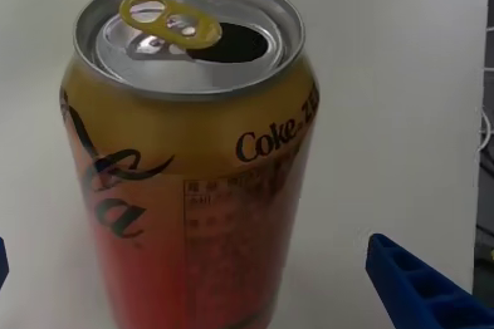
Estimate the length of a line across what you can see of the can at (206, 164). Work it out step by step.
Real size ≈ 6.1 cm
Edge pixels: (83, 195), (310, 138)
Size in pixels = √((310 - 83)² + (195 - 138)²) = 234 px
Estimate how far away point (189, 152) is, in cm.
10.3
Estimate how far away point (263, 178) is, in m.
0.113
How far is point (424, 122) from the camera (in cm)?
27.7
